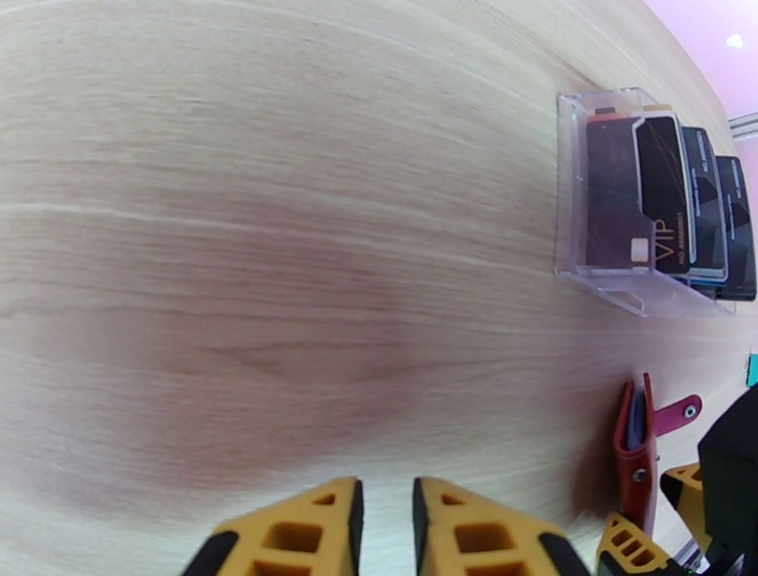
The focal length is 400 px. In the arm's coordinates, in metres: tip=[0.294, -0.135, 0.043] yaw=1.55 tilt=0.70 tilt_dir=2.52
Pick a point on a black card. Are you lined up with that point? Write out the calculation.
Black card: at (658, 145)
Going straight down, the gripper lands at: (338, 450)
Error right in the picture ≈ 0.142 m
Error up in the picture ≈ 0.129 m
Picture right, in the arm's axes = (cos(yaw), sin(yaw)) = (cos(1.55), sin(1.55)) = (0.021, 1.000)
Picture up, in the arm's axes = (-sin(yaw), cos(yaw)) = (-1.000, 0.021)
Move = error right · picture right + error up · picture up = 0.142 · (0.021, 1.000) + 0.129 · (-1.000, 0.021) = (-0.126, 0.145) m
Target = tip + move = (0.294, -0.135) + (-0.126, 0.145) = (0.168, 0.010) m
Distance to move = √((-0.126)² + 0.145²) = 0.192 m
Lined up (within 0.02 m)? 0.192 ≥ 0.02, so no
